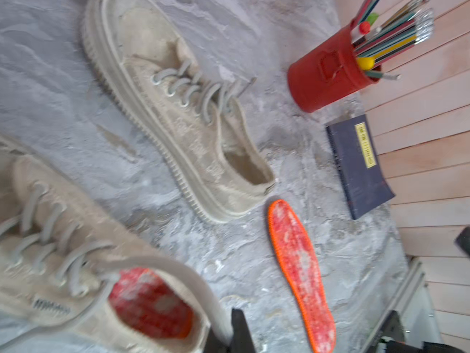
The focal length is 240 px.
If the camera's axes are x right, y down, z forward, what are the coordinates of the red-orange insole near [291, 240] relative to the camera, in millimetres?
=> (93, 79, 358)
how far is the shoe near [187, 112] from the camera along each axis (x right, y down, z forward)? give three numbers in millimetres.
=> (-38, -62, 228)
